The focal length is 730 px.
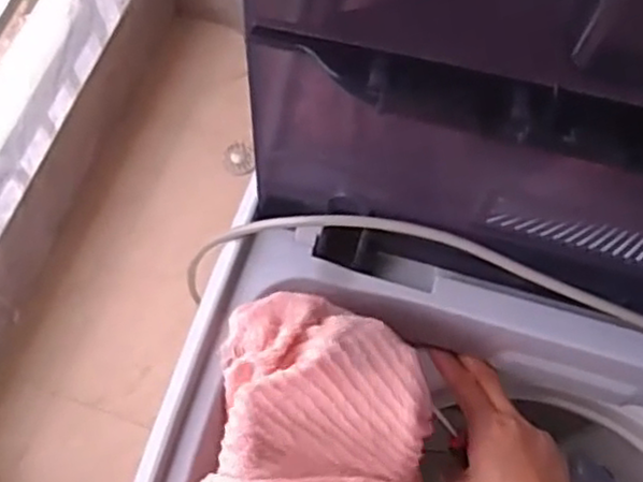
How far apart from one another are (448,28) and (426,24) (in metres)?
0.011

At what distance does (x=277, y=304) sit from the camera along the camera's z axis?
1.489ft

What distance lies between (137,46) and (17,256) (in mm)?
494

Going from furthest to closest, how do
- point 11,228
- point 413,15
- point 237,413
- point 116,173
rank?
point 116,173
point 11,228
point 237,413
point 413,15

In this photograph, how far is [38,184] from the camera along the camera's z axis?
1377 mm

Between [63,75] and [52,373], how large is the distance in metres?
0.606

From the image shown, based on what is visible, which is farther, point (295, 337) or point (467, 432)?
point (467, 432)

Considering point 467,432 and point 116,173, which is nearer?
point 467,432

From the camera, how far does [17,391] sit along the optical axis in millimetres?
1334

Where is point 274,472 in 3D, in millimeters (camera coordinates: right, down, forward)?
(-27, 136, 423)

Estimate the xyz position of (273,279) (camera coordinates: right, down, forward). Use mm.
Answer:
(-32, 26, 482)

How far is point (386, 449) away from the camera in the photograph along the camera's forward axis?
44.2cm

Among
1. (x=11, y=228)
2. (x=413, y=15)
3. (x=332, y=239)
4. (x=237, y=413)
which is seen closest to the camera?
(x=413, y=15)

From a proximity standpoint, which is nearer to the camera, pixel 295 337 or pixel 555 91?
pixel 555 91

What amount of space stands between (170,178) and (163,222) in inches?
3.62

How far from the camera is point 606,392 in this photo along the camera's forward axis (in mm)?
534

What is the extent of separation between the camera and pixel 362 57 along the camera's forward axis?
1.144 ft

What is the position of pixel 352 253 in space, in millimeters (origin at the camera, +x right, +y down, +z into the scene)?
(20, 9, 485)

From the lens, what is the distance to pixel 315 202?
0.494 metres

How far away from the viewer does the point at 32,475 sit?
51.91 inches

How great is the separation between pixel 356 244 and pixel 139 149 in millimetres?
1117

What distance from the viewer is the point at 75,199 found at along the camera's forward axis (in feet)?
4.790

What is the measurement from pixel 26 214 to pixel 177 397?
3.385 ft
